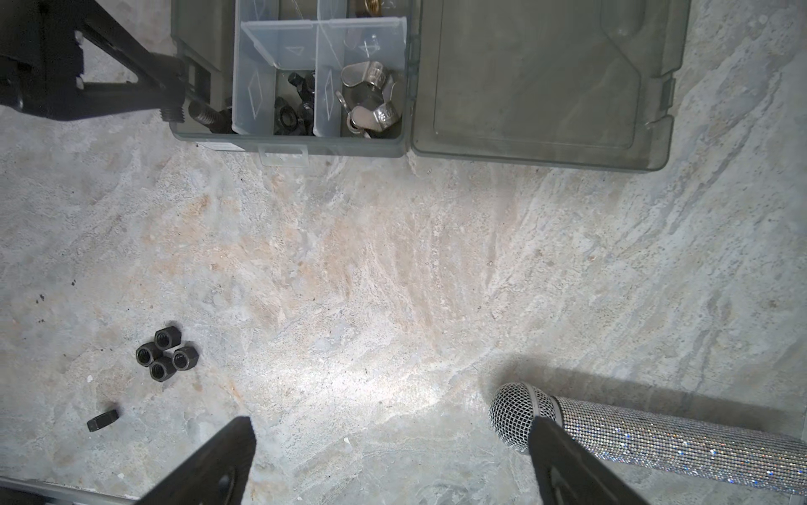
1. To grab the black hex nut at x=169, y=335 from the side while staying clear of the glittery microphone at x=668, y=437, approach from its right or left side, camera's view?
left
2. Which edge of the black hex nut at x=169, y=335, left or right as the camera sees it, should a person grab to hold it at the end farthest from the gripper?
left
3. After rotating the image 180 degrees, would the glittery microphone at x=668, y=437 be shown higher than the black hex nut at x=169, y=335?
yes
